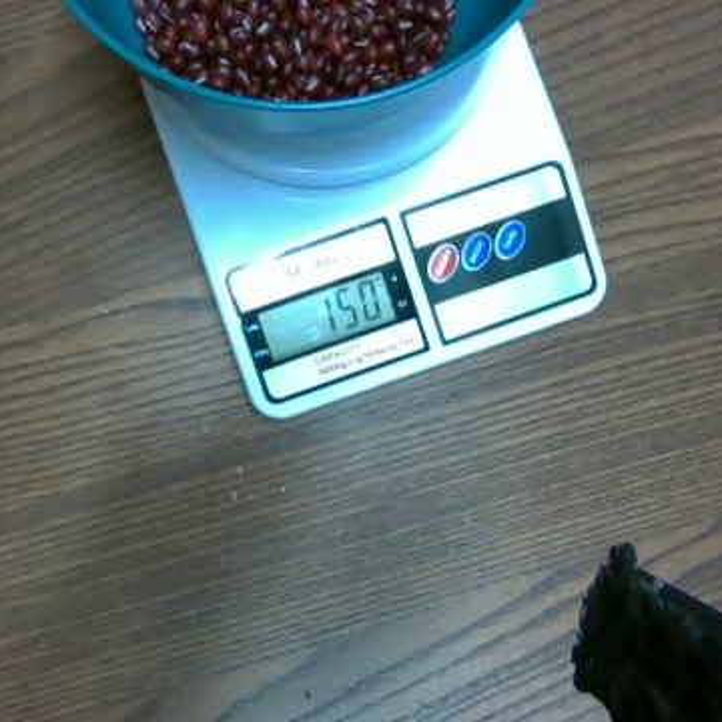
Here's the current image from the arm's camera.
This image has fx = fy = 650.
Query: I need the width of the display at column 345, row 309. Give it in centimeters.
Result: The display at column 345, row 309: about 2 centimeters.
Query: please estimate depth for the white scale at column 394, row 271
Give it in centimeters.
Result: 26 centimeters.
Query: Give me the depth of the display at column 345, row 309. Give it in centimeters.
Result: The display at column 345, row 309 sits about 26 centimeters away.
